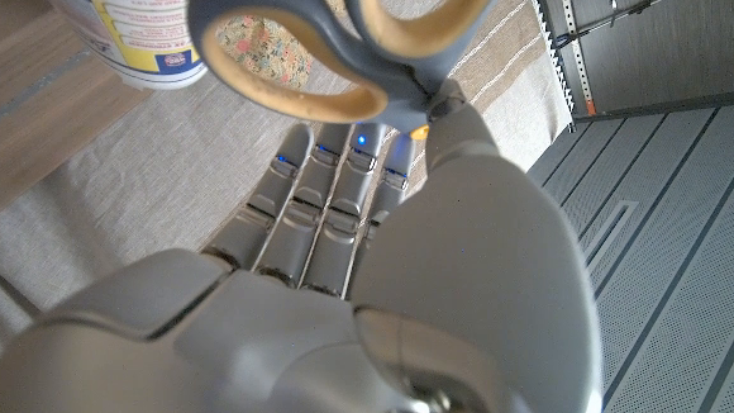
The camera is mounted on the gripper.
The picture puts the spot at (206,365) at a depth of 50 mm.
Along the camera's viewing axis, the spot at (548,114) is 1042 mm out.
The nearer to the camera, of the spot at (668,46) and the spot at (594,148), is the spot at (668,46).
Measured from the camera, the spot at (343,52) is 81 mm away.
distance from the spot at (206,365) to the spot at (668,46) is roughly 2430 mm
The distance from the camera to the spot at (67,260) comes out to 535 mm.
Along the camera's viewing axis, the spot at (419,167) is 857 mm out.
